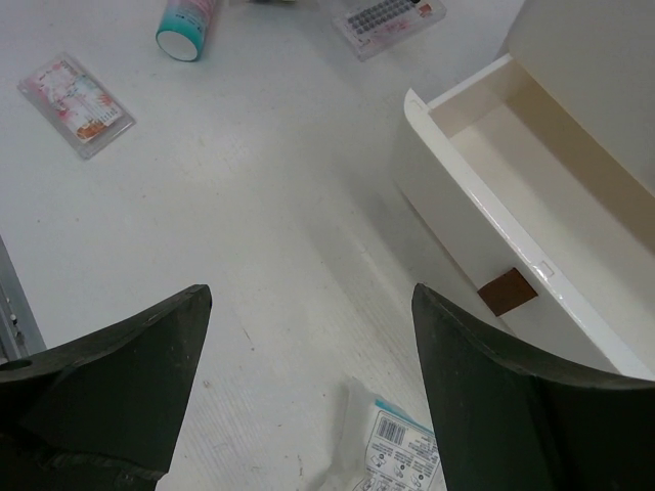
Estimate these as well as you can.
[request] Under 30 cm from my fingertips to the brown handle at (508, 292)? (Y/N)
[reply] Y.
